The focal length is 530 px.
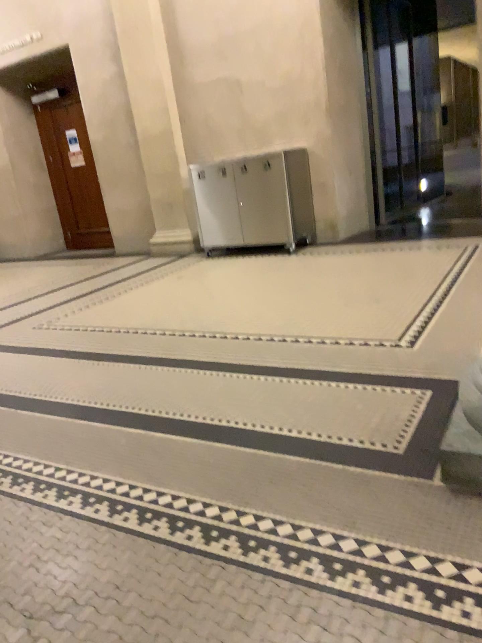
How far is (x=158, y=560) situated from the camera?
1.48 metres

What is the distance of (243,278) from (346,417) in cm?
277

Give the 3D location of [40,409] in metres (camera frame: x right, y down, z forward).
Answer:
(-0.97, 0.46, 2.59)

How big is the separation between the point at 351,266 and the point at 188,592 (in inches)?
145

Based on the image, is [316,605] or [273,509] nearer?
[316,605]

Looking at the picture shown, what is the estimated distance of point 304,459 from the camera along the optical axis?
185 cm

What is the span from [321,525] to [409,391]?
34.5 inches

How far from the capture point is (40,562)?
60.4 inches

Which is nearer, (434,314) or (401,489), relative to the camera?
(401,489)

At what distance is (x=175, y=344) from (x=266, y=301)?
34.6 inches

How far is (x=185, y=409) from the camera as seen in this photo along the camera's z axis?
2.35 metres

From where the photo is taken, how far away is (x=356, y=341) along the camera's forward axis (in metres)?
2.84

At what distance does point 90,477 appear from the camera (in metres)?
1.94

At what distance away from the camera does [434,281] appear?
3.79m

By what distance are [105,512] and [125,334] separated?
197cm

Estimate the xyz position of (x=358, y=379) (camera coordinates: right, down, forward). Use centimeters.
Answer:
(53, 29, 239)

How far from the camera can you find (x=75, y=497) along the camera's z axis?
1.82 metres

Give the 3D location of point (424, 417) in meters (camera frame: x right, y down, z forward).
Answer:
(0.68, 0.38, 1.97)

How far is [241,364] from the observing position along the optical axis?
278cm

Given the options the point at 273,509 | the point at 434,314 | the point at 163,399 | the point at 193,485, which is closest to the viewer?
the point at 273,509

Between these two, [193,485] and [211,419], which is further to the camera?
[211,419]

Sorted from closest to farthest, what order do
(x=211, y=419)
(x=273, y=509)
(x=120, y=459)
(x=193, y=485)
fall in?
(x=273, y=509), (x=193, y=485), (x=120, y=459), (x=211, y=419)

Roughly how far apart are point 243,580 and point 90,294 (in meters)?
3.99
